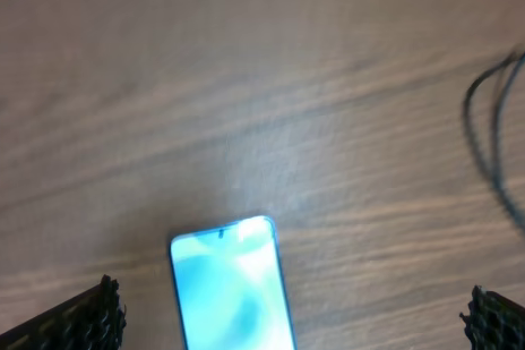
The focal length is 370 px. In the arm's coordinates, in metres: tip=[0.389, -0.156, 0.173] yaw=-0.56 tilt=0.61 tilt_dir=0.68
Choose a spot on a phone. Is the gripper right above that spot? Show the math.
Phone: at (225, 257)
Where the gripper would land: (243, 248)
Offset right in the image ≈ -0.012 m
Offset up in the image ≈ -0.007 m
Image right, in the arm's axes = (cos(yaw), sin(yaw)) = (cos(-0.56), sin(-0.56)) = (0.847, -0.531)
Image up, in the arm's axes = (-sin(yaw), cos(yaw)) = (0.531, 0.847)
Move = offset right × image right + offset up × image up = -0.012 × (0.847, -0.531) + (-0.007) × (0.531, 0.847) = (-0.014, 0.000) m
Target = tip + move = (0.389, -0.156) + (-0.014, 0.000) = (0.375, -0.156) m
Length of the move = √((-0.014)² + 0.000²) = 0.014 m
Lined up (within 0.02 m)? 0.014 < 0.02, so yes
